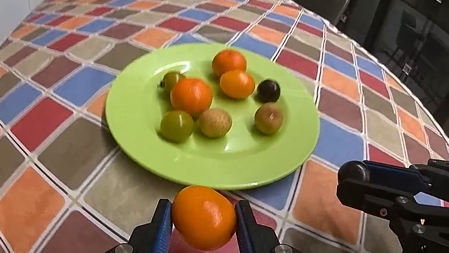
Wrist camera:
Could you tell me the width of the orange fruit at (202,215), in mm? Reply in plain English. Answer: The orange fruit at (202,215) is roughly 34 mm across.
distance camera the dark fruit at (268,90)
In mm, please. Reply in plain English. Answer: The dark fruit at (268,90) lies at roughly 244 mm from the camera.
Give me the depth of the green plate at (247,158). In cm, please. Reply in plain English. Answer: The depth of the green plate at (247,158) is 19.4 cm.
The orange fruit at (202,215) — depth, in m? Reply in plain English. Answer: The camera is separated from the orange fruit at (202,215) by 0.104 m.
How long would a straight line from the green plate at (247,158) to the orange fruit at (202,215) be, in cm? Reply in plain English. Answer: The distance of the green plate at (247,158) from the orange fruit at (202,215) is about 10.0 cm.
